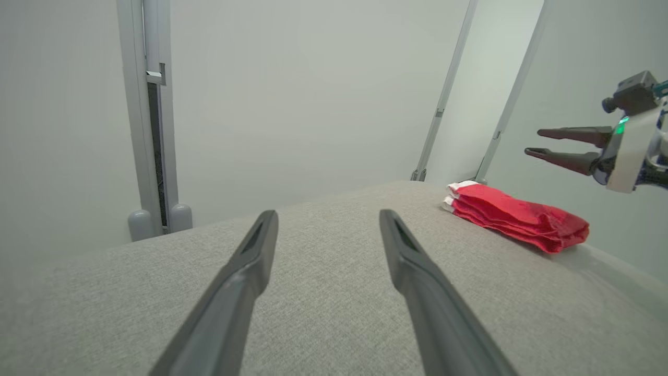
Query: From this vantage point, how far off is point (88, 44)? Round it.
Result: about 0.34 metres
Query: From this vantage point, how far off is the folded red garment @ (516, 216)? Round it.
Result: about 0.32 metres
Query: From this vantage point, how far off is point (158, 154)? Round it.
Result: about 0.46 metres
